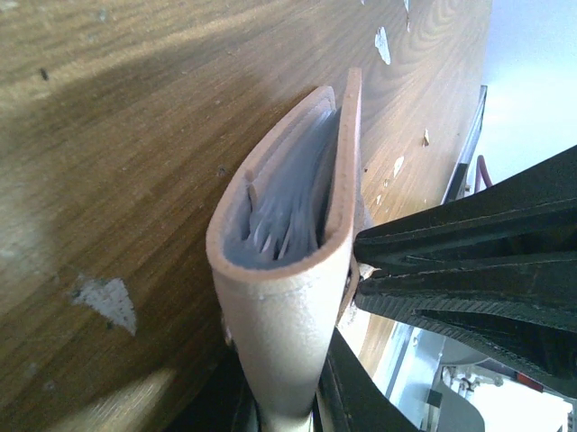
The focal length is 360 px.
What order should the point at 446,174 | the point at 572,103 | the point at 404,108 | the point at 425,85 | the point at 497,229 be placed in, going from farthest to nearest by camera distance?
the point at 572,103 → the point at 446,174 → the point at 425,85 → the point at 404,108 → the point at 497,229

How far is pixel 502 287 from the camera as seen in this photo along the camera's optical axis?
0.257ft

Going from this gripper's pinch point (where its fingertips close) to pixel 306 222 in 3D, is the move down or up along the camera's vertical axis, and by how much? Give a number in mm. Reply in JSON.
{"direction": "up", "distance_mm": 34}

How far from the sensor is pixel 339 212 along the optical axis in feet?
0.154

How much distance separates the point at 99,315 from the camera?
0.056m

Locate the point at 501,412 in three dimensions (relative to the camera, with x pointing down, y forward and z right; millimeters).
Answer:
(1650, 2988, 1832)

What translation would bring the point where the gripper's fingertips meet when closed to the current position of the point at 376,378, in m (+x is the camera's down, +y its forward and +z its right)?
(0.081, 0.159, 0.064)

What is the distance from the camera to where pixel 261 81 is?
0.080 m

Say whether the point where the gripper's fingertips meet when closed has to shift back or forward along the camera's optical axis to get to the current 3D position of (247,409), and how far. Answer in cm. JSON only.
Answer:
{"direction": "back", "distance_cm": 3.0}

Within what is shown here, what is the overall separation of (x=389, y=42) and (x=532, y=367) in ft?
0.423

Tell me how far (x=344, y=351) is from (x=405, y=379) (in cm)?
33.0

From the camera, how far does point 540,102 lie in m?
0.536

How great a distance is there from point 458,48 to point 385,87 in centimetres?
18.9

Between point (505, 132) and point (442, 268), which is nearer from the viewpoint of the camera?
point (442, 268)

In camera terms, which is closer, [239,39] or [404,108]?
[239,39]

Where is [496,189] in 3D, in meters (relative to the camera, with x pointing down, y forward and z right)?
(-0.008, 0.091, 0.054)

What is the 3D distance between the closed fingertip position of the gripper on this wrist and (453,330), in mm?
48

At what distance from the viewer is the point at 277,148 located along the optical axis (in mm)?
66

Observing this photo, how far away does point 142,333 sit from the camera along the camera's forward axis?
0.065 m

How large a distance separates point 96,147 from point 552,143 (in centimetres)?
70.1

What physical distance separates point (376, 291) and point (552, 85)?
1.965 feet

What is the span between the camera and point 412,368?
0.390 m

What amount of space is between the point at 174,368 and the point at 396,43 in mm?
154

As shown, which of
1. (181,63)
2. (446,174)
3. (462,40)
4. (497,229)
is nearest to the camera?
(181,63)

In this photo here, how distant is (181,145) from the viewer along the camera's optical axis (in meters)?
0.064

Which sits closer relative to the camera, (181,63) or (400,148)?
(181,63)

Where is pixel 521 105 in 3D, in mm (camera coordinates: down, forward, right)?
(-181, 554, 371)
